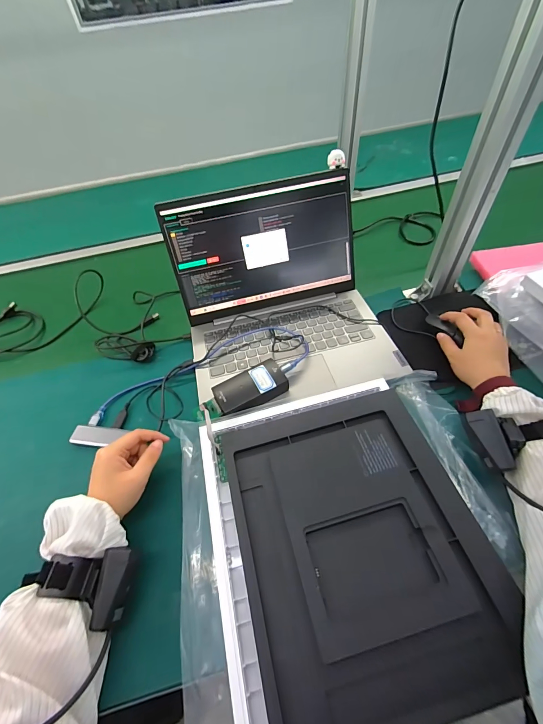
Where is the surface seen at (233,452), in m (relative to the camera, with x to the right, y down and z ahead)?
(-0.049, 0.116, 0.406)

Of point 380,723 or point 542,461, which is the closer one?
point 380,723

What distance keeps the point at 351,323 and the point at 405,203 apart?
0.49 meters

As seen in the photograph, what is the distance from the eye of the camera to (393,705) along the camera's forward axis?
265 millimetres

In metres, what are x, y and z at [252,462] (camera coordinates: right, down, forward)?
(-0.024, 0.126, 0.397)

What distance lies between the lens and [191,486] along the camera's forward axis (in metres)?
0.40

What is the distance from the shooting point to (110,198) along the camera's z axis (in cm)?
126.7

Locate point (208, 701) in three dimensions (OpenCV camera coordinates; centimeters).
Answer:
(-5.8, 31.4, 29.2)

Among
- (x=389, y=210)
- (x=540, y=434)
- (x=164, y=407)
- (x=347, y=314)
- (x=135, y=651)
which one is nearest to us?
(x=135, y=651)

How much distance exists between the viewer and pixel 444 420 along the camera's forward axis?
0.42 meters

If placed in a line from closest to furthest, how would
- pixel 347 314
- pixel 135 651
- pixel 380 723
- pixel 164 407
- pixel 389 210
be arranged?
pixel 380 723
pixel 135 651
pixel 164 407
pixel 347 314
pixel 389 210

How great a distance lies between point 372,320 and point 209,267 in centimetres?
29.9

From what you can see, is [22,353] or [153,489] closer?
[153,489]

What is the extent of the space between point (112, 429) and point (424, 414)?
0.45m

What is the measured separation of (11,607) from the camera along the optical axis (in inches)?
11.69

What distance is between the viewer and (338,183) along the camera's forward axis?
1.753 ft

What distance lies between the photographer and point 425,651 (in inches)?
11.01

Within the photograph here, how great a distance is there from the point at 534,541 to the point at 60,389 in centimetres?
64.1

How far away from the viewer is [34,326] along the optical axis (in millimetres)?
656

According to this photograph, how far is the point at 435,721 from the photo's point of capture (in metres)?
0.26

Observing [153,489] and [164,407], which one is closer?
[153,489]

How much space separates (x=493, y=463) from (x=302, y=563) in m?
0.24

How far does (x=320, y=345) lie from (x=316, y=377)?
6.5cm
